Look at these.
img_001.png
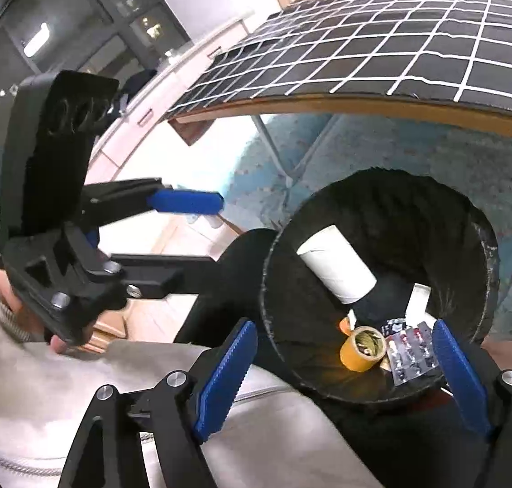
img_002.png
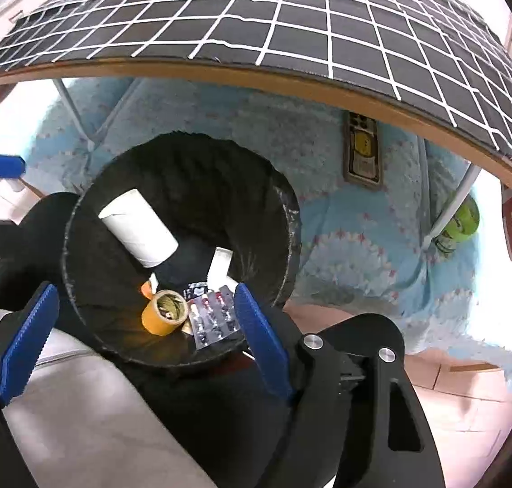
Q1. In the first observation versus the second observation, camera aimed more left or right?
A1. Left.

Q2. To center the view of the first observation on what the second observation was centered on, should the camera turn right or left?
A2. Right.

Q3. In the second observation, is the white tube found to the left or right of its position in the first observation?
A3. Left.

